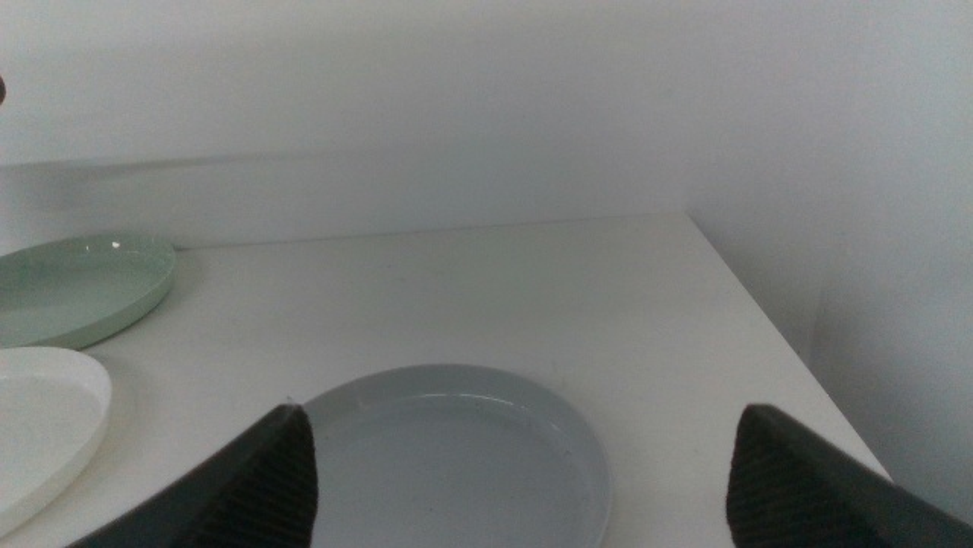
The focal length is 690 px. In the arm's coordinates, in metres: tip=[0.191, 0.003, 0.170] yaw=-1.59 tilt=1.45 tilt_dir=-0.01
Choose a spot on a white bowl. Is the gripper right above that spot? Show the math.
White bowl: at (37, 419)
Where the gripper would land: below the image
Error right in the image ~ -0.286 m
Error up in the image ~ 0.239 m
Image right, in the arm's axes = (cos(yaw), sin(yaw)) = (cos(-1.59), sin(-1.59)) = (-0.019, -1.000)
Image up, in the arm's axes = (-sin(yaw), cos(yaw)) = (1.000, -0.019)
Move = error right * image right + error up * image up = -0.286 * (-0.019, -1.000) + 0.239 * (1.000, -0.019) = (0.244, 0.281) m
Target = tip + move = (0.191, 0.003) + (0.244, 0.281) = (0.435, 0.284) m
Distance to move = sqrt(0.244**2 + 0.281**2) = 0.372 m
Lined up (within 0.02 m)? 0.372 >= 0.02, so no
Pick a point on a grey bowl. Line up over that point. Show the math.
Grey bowl: at (441, 448)
Where the gripper would land: below the image
Error right in the image ~ -0.038 m
Error up in the image ~ 0.200 m
Image right, in the arm's axes = (cos(yaw), sin(yaw)) = (cos(-1.59), sin(-1.59)) = (-0.019, -1.000)
Image up, in the arm's axes = (-sin(yaw), cos(yaw)) = (1.000, -0.019)
Move = error right * image right + error up * image up = -0.038 * (-0.019, -1.000) + 0.200 * (1.000, -0.019) = (0.201, 0.034) m
Target = tip + move = (0.191, 0.003) + (0.201, 0.034) = (0.392, 0.037) m
Distance to move = sqrt(0.201**2 + 0.034**2) = 0.204 m
Lined up before the move (within 0.02 m)? 0.204 >= 0.02, so no
